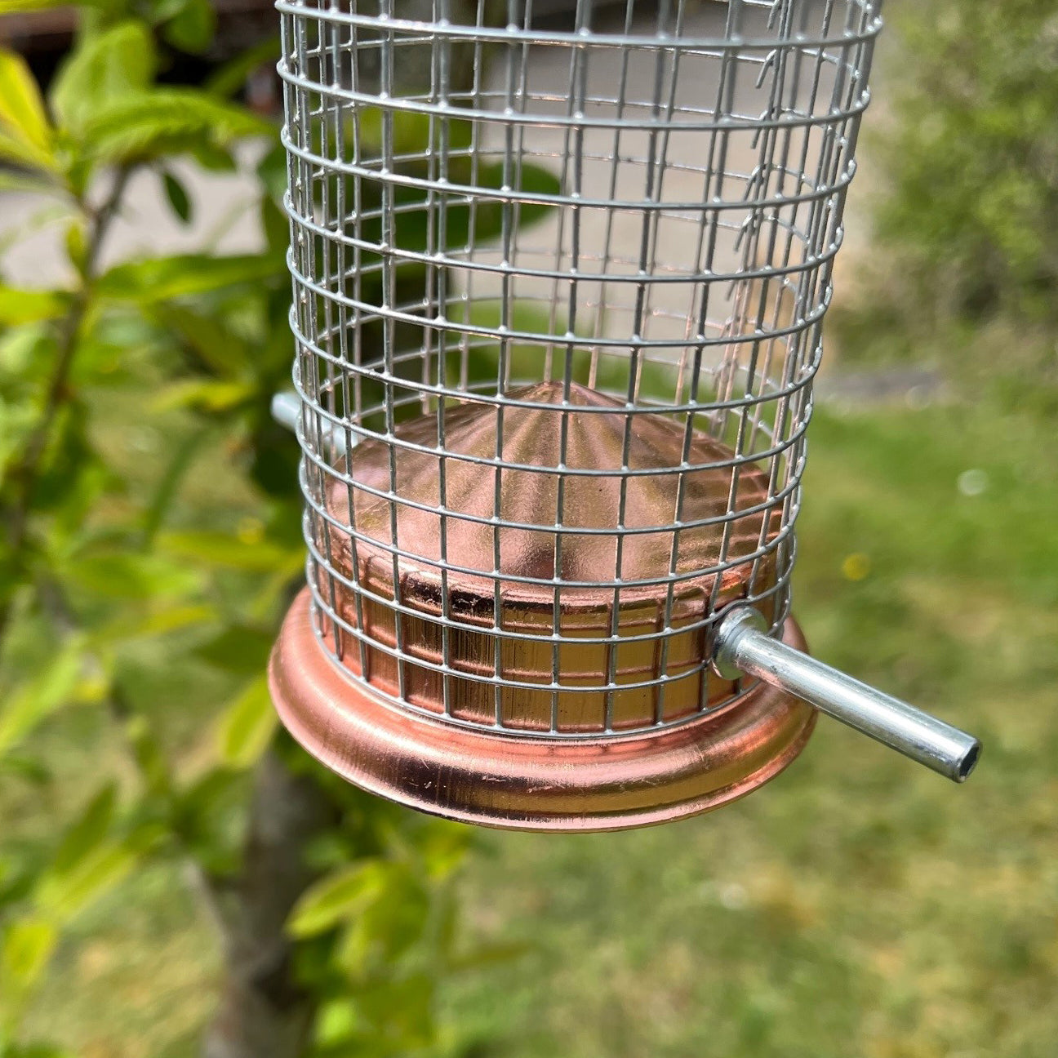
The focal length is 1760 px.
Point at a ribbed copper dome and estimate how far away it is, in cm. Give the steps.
Position in the image: (538, 561)
Edges: (335, 564), (769, 554)
Size in pixels = sqrt((769 - 335)^2 + (564 - 554)^2) = 434 px
Real size ≈ 5.6 cm
Distance = focal length * real size / size in pixels = 1760 * 5.6 / 434 = 22.7 cm
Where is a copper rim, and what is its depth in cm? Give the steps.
Position in the image: (531, 760)
Edges: (286, 726), (776, 772)
Size in pixels = sqrt((776 - 286)^2 + (772 - 726)^2) = 492 px
Real size ≈ 6.3 cm
Distance = focal length * real size / size in pixels = 1760 * 6.3 / 492 = 22.5 cm
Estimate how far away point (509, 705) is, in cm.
22.7
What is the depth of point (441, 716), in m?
0.228
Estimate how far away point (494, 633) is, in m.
0.221
